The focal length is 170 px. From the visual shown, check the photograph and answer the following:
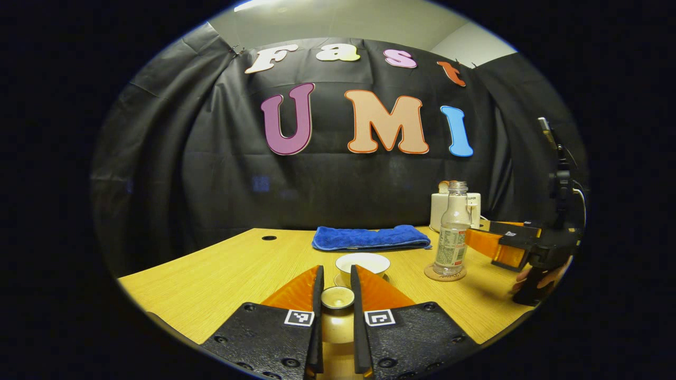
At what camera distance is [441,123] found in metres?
0.612

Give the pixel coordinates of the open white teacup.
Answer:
(362, 263)

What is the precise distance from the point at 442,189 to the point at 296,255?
57.7 cm

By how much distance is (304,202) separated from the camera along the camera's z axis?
25.97 inches

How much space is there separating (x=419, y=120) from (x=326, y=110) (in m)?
0.399

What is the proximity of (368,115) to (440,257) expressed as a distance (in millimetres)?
600

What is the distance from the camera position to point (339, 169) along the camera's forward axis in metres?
0.640

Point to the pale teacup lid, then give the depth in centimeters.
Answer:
(337, 316), 7.1 centimeters

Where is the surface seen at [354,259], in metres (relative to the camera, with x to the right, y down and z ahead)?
(0.031, 0.132, 0.277)

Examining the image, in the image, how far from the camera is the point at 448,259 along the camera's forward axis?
0.233 meters

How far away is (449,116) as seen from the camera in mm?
589

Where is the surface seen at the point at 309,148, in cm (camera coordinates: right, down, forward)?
(-10.7, -20.4, 63.3)

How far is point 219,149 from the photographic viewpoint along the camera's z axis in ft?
1.925

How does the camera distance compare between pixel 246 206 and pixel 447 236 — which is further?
pixel 246 206

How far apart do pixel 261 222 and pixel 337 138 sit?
50.3 centimetres

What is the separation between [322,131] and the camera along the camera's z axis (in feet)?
2.047

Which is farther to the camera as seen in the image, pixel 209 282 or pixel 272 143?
pixel 272 143

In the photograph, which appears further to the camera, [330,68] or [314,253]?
[330,68]

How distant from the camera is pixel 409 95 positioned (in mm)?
607
